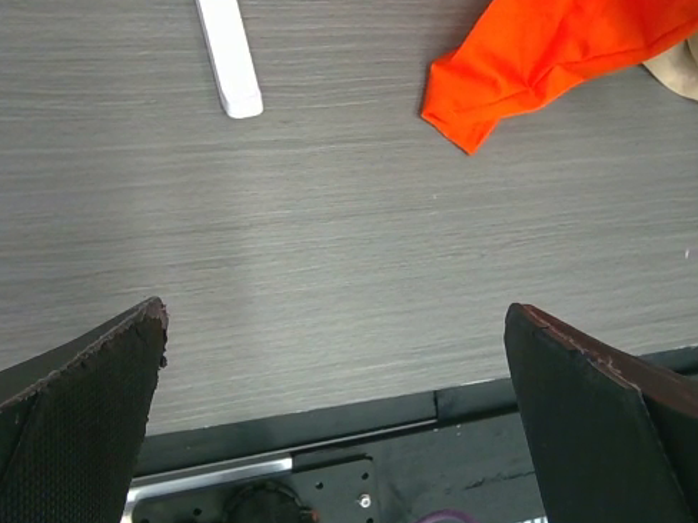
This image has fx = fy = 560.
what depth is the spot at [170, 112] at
17.8 in
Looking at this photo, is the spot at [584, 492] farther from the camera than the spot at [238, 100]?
no
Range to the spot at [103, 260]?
17.5 in
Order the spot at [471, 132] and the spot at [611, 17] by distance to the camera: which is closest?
the spot at [611, 17]
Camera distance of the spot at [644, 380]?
3.5 in
